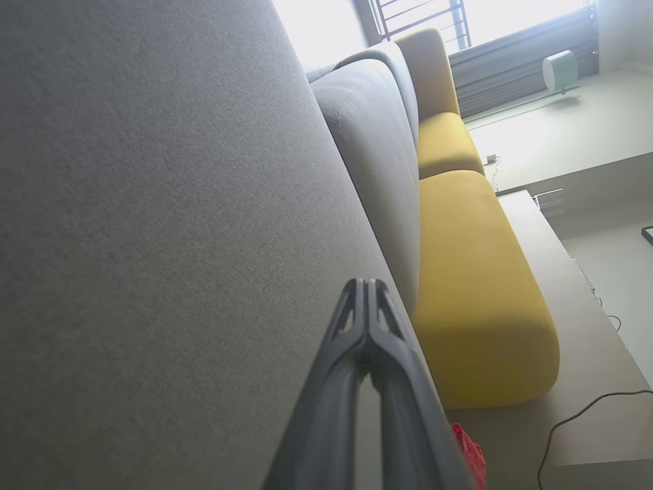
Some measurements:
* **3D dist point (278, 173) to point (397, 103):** 1.11 m.
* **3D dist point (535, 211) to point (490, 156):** 0.67 m.
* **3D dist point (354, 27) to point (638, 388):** 2.65 m.
